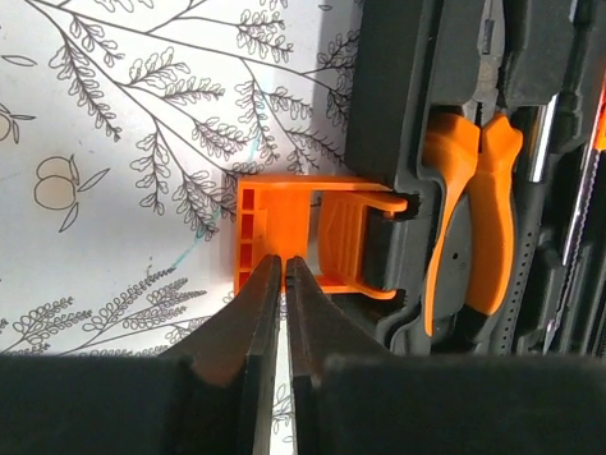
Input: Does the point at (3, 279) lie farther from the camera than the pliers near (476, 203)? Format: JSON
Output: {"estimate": false}
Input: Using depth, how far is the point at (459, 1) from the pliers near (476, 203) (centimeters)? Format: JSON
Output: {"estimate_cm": 7.3}
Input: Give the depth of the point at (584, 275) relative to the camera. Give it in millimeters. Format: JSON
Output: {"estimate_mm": 233}
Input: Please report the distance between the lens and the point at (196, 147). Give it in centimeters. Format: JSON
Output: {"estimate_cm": 13.6}
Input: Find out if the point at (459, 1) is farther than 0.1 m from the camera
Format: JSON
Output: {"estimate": true}
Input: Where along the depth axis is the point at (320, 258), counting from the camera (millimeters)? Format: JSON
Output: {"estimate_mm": 162}
